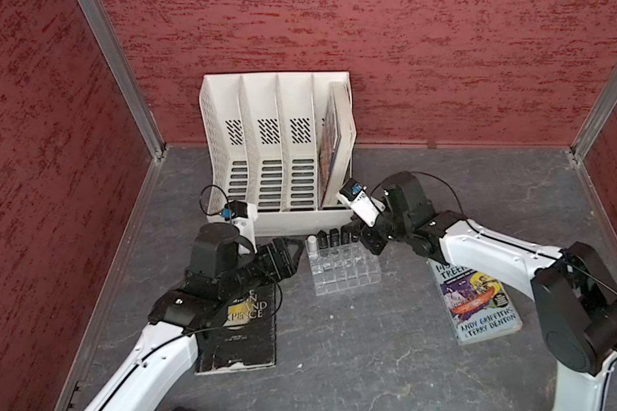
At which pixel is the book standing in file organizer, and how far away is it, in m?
(337, 122), 0.938 m
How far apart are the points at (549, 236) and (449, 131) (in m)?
0.382
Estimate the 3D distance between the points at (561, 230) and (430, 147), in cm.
40.4
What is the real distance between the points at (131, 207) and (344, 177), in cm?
57.9
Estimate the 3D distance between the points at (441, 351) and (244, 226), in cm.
46.7
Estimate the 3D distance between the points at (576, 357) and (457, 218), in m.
0.259
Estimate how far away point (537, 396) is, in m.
0.831
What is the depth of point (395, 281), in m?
0.981
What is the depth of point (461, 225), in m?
0.679
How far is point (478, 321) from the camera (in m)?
0.892
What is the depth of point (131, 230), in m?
1.118
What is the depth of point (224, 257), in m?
0.597
